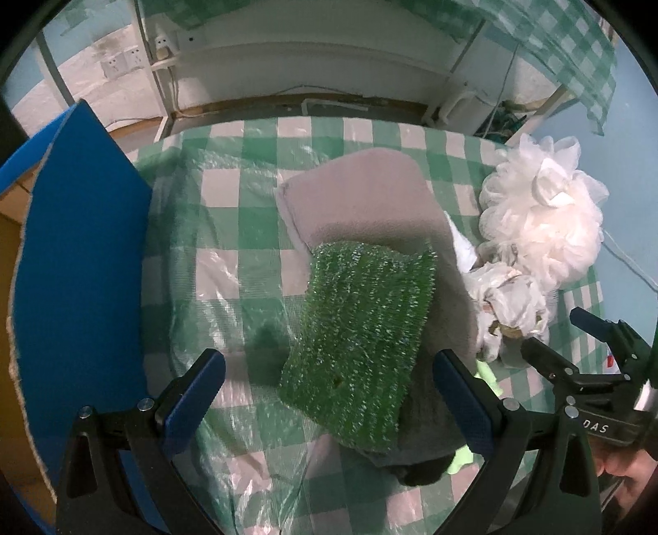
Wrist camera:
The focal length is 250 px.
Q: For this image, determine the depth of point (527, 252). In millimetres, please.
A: 156 mm
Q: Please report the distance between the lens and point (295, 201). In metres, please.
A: 0.175 m
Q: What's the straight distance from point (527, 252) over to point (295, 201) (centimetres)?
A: 18.8 cm
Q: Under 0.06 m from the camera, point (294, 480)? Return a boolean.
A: false
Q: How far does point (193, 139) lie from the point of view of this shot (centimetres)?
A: 17.0 cm
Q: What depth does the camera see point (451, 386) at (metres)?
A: 0.086 m
